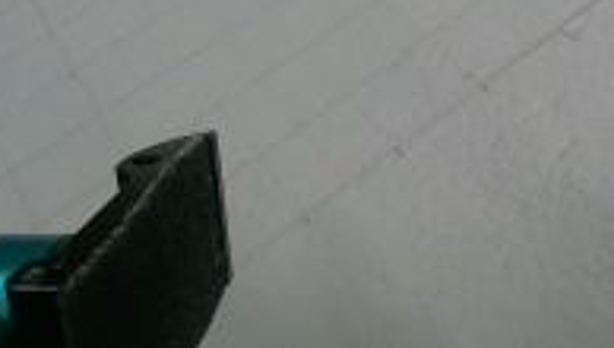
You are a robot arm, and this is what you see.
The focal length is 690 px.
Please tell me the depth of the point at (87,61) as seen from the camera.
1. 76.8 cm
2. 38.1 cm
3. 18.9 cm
3.

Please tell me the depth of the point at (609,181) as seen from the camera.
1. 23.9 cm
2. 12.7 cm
2.

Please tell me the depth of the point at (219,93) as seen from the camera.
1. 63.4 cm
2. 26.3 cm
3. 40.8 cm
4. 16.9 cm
4.

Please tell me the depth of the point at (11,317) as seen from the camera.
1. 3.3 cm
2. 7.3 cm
2.

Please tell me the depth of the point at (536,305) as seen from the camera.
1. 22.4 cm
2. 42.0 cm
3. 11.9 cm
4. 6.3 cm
3.

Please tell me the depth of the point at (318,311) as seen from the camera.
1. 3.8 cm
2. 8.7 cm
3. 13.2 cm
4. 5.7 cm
3.

